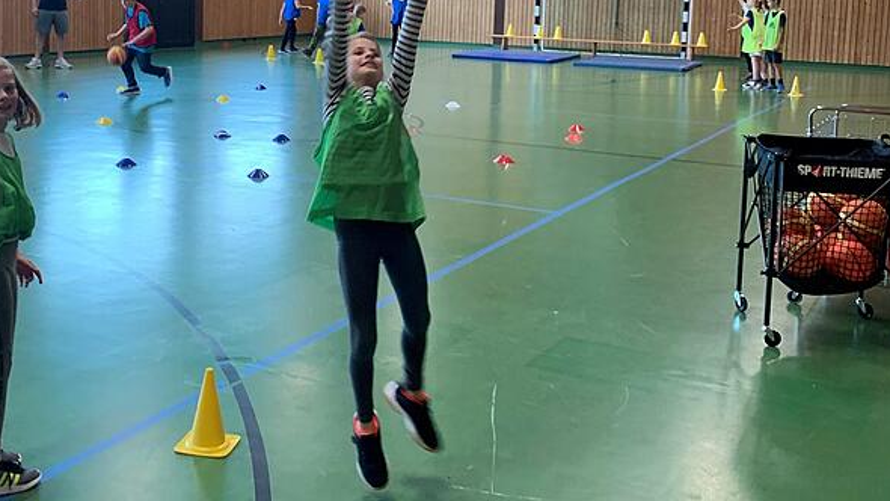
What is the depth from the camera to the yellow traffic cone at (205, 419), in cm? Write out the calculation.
Edge pixels: (214, 368), (180, 454)
Real size across the line of sight ~ 37.7 cm
Size in the image = sqrt((214 - 180)**2 + (454 - 368)**2) = 92 px
Focal length ~ 1130 px
Depth = focal length * real size / size in the image = 1130 * 37.7 / 92 = 463.1 cm
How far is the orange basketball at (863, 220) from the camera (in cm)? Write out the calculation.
Edge pixels: (869, 199), (869, 246)
Real size across the line of sight ~ 25.8 cm
Size in the image = 246 - 199 = 47 px
Depth = focal length * real size / size in the image = 1130 * 25.8 / 47 = 620.3 cm
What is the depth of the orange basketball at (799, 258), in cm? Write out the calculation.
Edge pixels: (778, 255), (822, 255)
Real size across the line of sight ~ 24.2 cm
Size in the image = 822 - 778 = 44 px
Depth = focal length * real size / size in the image = 1130 * 24.2 / 44 = 621.5 cm
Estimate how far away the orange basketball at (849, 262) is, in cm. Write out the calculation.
Edge pixels: (822, 260), (876, 260)
Real size across the line of sight ~ 29.6 cm
Size in the image = 876 - 822 = 54 px
Depth = focal length * real size / size in the image = 1130 * 29.6 / 54 = 619.4 cm
